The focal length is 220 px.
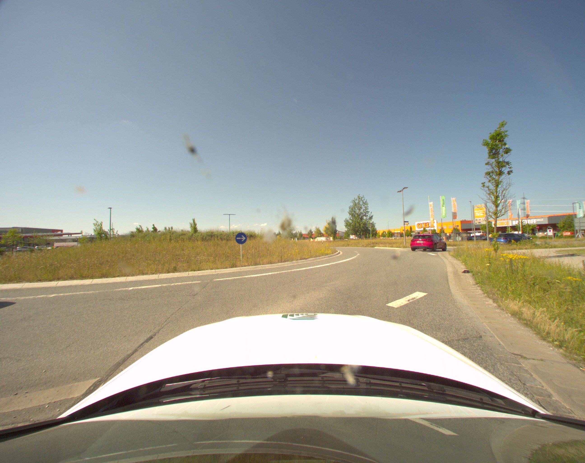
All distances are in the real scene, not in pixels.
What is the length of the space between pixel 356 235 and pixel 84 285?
46285 mm

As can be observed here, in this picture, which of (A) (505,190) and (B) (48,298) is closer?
(B) (48,298)

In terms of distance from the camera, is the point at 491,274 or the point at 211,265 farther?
the point at 211,265

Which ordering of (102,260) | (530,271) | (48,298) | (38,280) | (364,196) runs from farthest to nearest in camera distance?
1. (364,196)
2. (102,260)
3. (38,280)
4. (530,271)
5. (48,298)

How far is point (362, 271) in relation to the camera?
822cm

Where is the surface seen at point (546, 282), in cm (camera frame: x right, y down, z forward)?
(590, 121, 517)

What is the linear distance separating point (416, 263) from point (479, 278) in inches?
159

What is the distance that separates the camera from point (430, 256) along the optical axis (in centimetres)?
1372

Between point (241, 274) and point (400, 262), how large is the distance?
757 centimetres

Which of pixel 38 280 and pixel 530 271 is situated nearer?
pixel 530 271

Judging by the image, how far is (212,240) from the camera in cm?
1455

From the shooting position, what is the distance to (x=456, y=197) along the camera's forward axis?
4438cm

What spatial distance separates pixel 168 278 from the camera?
7.79 m

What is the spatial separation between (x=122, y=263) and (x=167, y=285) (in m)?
5.23

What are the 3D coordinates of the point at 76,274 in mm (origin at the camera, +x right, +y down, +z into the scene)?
(-8218, 1643, 8174)

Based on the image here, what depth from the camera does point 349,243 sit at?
37901mm

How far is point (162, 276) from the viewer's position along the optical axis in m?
8.13

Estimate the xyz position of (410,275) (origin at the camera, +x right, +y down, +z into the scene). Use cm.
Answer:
(377, 149, 727)

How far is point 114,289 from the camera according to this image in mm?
6460

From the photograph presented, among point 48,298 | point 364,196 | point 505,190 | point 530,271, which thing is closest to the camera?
point 48,298

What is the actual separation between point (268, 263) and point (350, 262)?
167 inches

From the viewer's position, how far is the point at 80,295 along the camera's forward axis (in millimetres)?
5947

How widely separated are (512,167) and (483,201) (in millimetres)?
1777
